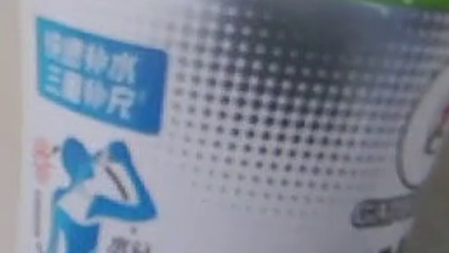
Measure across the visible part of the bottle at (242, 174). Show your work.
Real size ≈ 5.5 cm
Edge pixels: (22, 148), (414, 196)
Apparent size = sqrt((414 - 22)^2 + (196 - 148)^2) = 395 px
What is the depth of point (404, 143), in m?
0.109
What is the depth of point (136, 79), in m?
0.105
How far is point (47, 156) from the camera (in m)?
0.118
